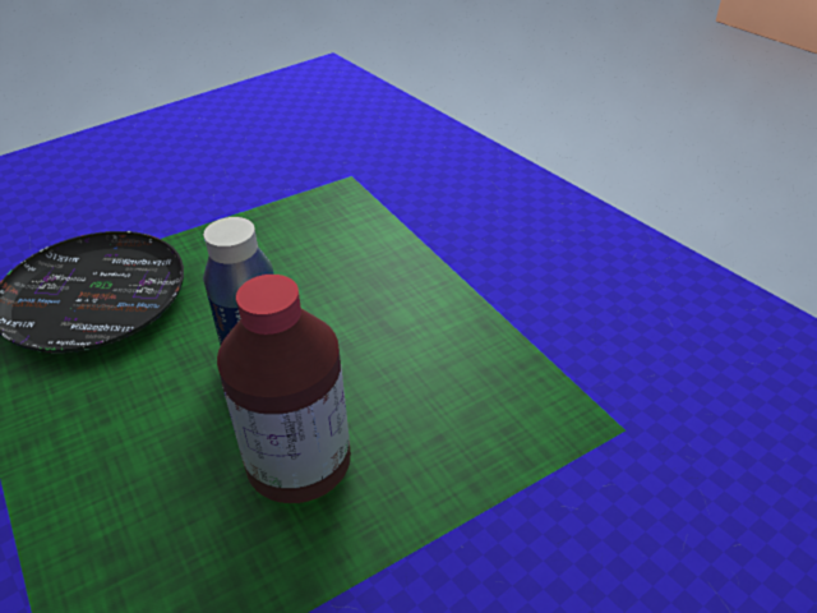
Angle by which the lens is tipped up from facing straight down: 49°
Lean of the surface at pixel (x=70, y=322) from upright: 90°
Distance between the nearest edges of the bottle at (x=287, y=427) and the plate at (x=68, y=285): 0.129 m
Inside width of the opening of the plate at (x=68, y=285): 0.135 m
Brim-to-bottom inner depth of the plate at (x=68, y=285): 0.009 m
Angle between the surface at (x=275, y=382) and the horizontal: 54°
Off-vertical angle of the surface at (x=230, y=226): 90°
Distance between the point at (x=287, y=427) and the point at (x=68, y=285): 0.287 m
